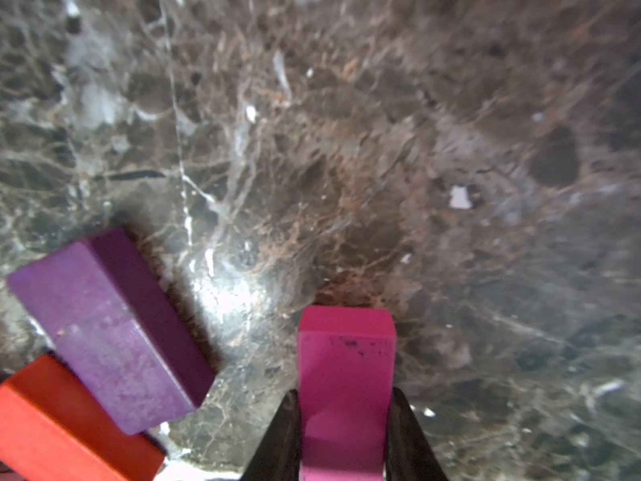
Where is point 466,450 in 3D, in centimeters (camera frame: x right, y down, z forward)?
(6.2, 8.3, 10.8)

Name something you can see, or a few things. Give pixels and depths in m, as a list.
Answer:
- dark purple block (112, 329): 0.086 m
- magenta block (345, 354): 0.077 m

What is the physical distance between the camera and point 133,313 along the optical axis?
0.084 metres

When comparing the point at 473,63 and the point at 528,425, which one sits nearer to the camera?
the point at 473,63

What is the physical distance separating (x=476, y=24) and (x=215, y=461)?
0.172 meters

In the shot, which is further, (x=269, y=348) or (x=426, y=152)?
(x=269, y=348)

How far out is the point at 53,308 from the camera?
3.34 inches

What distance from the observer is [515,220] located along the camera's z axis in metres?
0.083

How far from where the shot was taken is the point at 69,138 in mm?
86

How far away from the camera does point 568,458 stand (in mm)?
106

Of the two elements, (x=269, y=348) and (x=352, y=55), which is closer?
(x=352, y=55)

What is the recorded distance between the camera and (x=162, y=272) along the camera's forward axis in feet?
0.312

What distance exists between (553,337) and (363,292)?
2.85 inches

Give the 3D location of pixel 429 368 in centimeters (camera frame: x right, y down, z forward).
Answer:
(4.1, 4.5, 9.9)

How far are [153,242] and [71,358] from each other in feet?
0.136

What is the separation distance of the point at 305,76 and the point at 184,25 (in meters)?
0.034

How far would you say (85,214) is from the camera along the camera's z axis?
92 millimetres

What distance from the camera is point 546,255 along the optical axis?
0.085 meters
